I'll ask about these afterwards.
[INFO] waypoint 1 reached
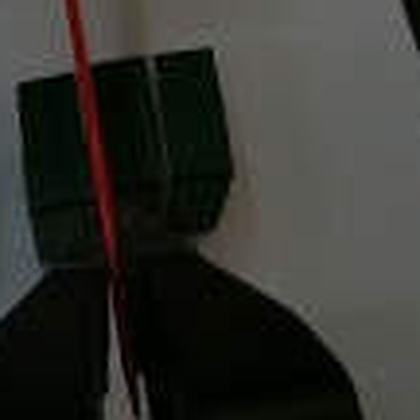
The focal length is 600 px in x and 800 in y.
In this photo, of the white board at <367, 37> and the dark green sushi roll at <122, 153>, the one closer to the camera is the dark green sushi roll.
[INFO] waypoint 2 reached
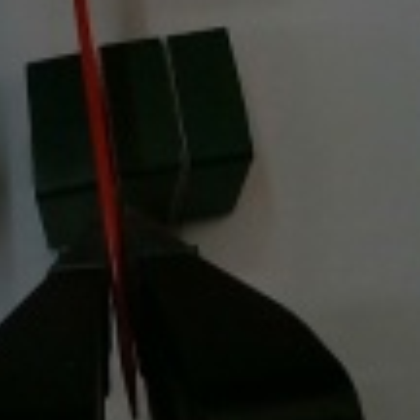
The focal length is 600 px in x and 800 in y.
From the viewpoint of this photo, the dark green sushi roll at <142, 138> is 177 mm away.
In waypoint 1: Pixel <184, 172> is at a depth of 184 mm.
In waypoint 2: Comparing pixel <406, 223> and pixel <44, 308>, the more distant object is pixel <406, 223>.
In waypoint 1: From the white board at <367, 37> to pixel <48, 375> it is 209 mm.
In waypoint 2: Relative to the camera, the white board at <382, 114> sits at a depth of 237 mm.
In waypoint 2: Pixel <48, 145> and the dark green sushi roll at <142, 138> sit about 28 mm from each other.
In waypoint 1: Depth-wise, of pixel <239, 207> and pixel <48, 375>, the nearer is pixel <48, 375>.
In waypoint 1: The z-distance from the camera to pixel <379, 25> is 259 mm.
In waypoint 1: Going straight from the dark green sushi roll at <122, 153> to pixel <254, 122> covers 70 mm.
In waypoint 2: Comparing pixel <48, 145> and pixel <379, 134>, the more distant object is pixel <379, 134>.
